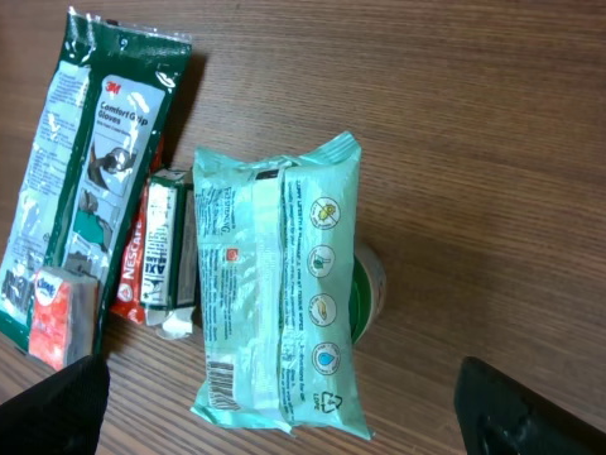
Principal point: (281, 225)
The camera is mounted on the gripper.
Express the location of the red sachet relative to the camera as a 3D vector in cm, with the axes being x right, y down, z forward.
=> [-11.1, 3.0, 31.6]
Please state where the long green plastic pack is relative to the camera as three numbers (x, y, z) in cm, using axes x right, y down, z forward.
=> [-14.6, -4.8, 32.5]
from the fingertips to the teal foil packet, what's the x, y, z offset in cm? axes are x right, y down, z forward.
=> [0.0, -0.8, 7.4]
